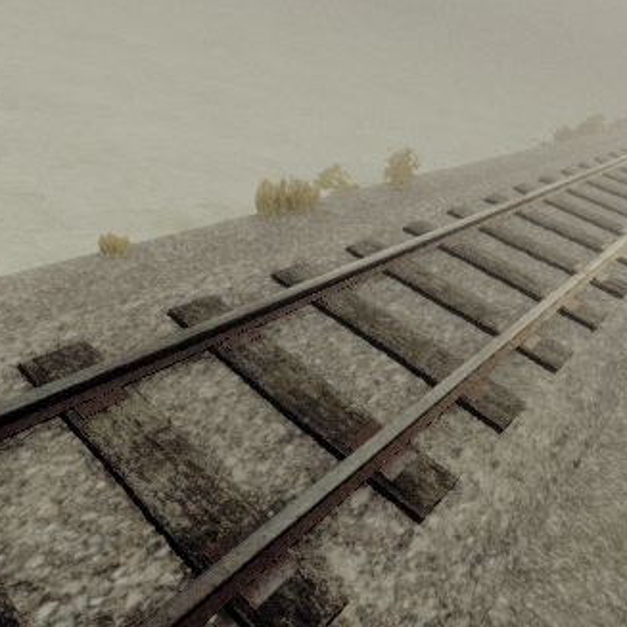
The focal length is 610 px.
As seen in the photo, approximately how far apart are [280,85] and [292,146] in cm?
663

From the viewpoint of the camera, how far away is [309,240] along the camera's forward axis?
297 inches

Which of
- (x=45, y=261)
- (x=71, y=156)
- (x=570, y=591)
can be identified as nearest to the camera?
(x=570, y=591)

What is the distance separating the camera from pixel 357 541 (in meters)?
4.02

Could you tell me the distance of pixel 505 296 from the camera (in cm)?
769

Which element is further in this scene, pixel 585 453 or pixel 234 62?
pixel 234 62

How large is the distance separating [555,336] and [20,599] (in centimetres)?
587

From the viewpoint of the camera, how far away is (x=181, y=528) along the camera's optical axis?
3571mm

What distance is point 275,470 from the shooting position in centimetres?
424

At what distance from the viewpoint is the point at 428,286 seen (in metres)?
7.12

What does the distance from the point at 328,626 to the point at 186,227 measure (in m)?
7.04

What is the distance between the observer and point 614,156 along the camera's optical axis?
17143 mm

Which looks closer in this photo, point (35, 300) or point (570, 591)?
point (570, 591)

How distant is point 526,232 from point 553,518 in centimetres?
576

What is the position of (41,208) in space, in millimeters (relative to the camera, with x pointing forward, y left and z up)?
(8617, 4103, 1582)

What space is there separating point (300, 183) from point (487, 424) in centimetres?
432

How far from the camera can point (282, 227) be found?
25.6 ft

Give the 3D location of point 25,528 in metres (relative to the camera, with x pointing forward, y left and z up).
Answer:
(3.28, 1.56, -1.14)

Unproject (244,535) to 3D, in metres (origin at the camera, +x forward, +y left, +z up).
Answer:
(3.67, 0.42, -1.24)

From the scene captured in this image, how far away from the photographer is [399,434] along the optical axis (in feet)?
15.1

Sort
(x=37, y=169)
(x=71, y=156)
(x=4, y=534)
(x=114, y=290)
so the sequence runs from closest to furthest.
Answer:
(x=4, y=534) → (x=114, y=290) → (x=37, y=169) → (x=71, y=156)

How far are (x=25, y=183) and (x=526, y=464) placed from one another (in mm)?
7980
